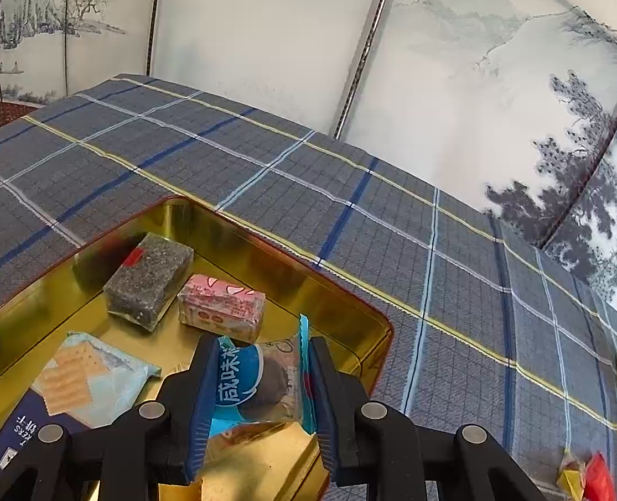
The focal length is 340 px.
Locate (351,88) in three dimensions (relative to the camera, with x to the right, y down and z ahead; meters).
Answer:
(0.089, -0.309, 0.601)

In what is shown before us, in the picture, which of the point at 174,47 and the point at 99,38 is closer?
the point at 174,47

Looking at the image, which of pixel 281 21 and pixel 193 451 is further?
pixel 281 21

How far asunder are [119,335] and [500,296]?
38.0cm

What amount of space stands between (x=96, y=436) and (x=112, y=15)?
1.02 metres

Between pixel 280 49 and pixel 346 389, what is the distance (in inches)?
26.36

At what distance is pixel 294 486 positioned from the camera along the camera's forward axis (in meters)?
0.16

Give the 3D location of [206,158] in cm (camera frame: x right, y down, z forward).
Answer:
(-11.5, -10.6, 36.7)

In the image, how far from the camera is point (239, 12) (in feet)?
1.85

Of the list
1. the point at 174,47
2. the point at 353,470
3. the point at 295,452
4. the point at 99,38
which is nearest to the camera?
the point at 353,470

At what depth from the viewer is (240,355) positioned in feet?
0.34

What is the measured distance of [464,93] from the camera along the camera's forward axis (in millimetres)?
528

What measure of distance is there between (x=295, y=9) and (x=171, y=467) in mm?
696

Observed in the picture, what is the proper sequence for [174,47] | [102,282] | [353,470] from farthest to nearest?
[174,47]
[102,282]
[353,470]

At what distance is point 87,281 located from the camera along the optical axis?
18.3 centimetres

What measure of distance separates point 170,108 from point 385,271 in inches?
15.24

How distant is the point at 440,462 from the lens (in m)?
0.07

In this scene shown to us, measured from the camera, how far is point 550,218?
0.58m

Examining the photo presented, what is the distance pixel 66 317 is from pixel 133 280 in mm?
56

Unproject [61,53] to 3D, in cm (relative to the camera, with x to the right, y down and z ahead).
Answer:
(-82.4, -70.4, 80.2)

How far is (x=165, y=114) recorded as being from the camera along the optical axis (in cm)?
43.2

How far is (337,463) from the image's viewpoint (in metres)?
0.07
